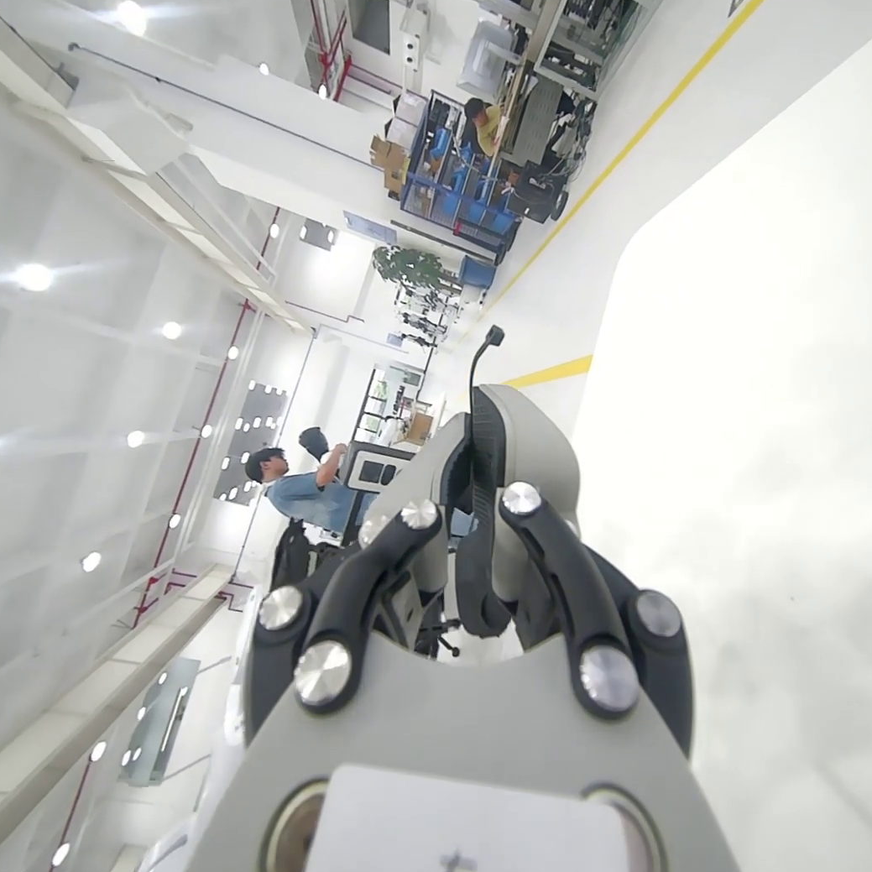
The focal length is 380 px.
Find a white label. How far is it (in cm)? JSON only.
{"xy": [387, 824], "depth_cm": 4.4}
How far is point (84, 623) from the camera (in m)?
4.708
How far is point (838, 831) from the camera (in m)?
0.163
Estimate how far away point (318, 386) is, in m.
6.686
